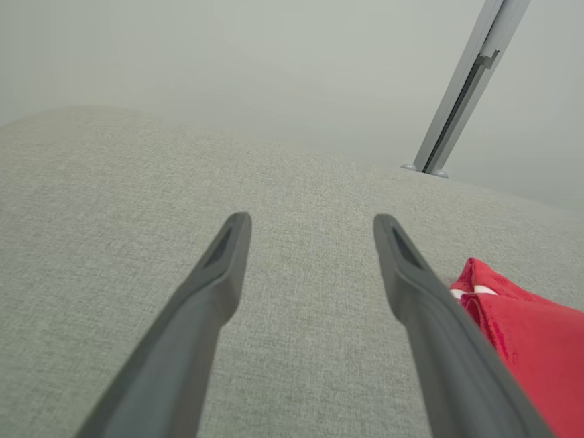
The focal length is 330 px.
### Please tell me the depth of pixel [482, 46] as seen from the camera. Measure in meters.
approx. 0.559 meters

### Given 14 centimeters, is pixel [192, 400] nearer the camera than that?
yes

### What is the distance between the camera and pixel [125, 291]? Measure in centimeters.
approx. 20.4 centimeters

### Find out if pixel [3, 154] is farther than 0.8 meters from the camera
no

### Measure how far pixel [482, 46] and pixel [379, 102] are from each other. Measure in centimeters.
approx. 21.4 centimeters

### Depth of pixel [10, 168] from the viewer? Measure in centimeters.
approx. 28.9 centimeters

